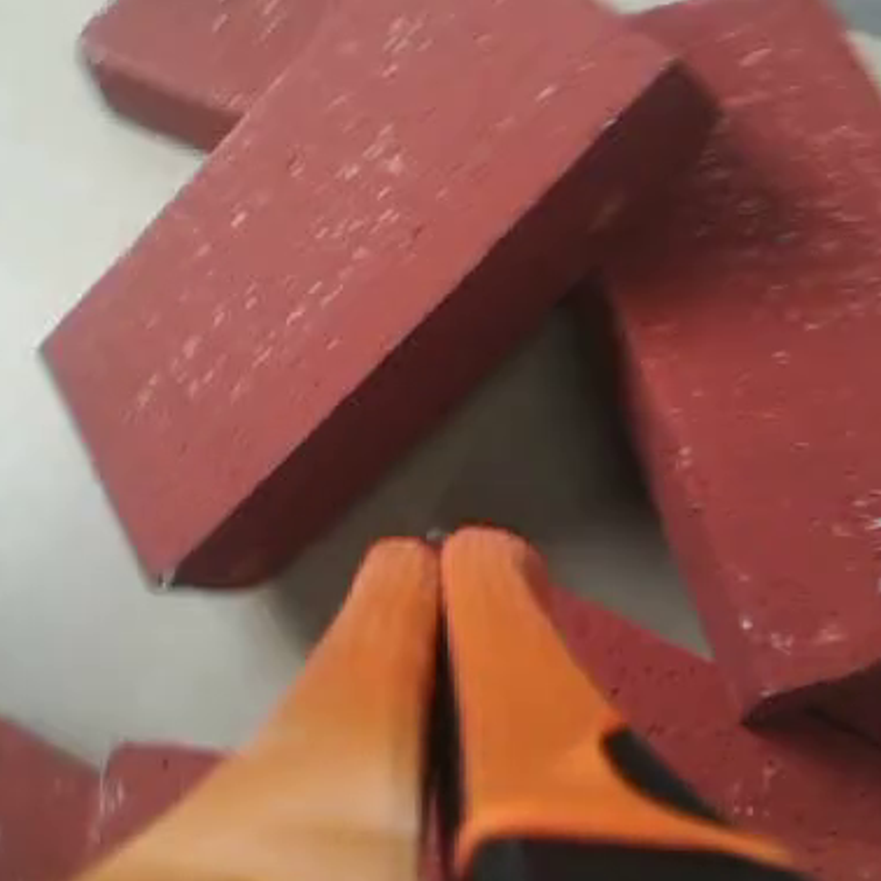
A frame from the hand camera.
(1) What is the remaining forward travel for the fingers to reach the brick located at [432, 175]? (Unit: cm)
Solution: 24.8
(2) What's the horizontal offset of the brick located at [432, 175] from the tool tip in this view? (Unit: cm)
Solution: left 0.3
